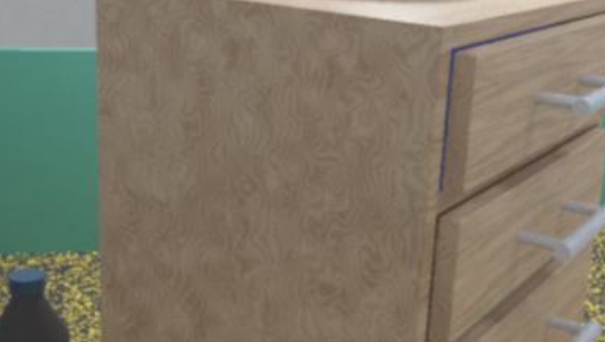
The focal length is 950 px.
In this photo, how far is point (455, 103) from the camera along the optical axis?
0.475 m

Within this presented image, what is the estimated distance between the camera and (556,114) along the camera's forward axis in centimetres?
58.8

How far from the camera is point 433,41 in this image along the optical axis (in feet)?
1.495

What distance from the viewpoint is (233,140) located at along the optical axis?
1.762 ft

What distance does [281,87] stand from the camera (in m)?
0.511

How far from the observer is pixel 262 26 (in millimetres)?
509

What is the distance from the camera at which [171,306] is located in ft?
1.944
